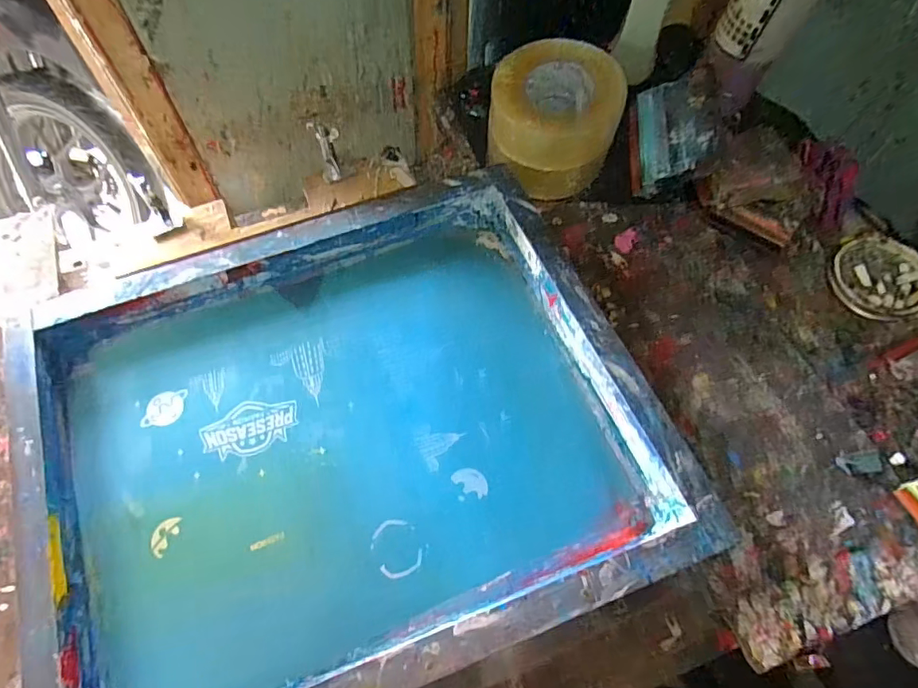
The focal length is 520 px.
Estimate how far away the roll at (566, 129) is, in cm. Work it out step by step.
Edges: (557, 37), (557, 200)
Real span ≈ 19.0 cm
Span in pixels = 200 - 37 = 163 px
Distance = focal length · real span / span in pixels = 520 · 19.0 / 163 = 60.6 cm
